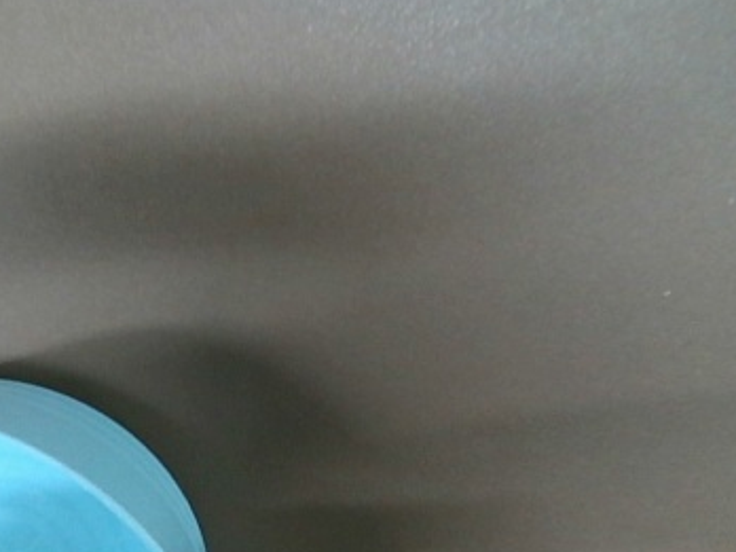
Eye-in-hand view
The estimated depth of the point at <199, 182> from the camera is 6.8 inches.
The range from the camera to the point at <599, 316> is 7.0 inches.
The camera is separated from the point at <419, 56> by 6.5 inches.
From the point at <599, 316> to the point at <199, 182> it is 3.5 inches.
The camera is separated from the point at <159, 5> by 6.4 inches.
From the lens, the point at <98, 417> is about 7.1 inches away.
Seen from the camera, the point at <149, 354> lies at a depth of 7.1 inches.
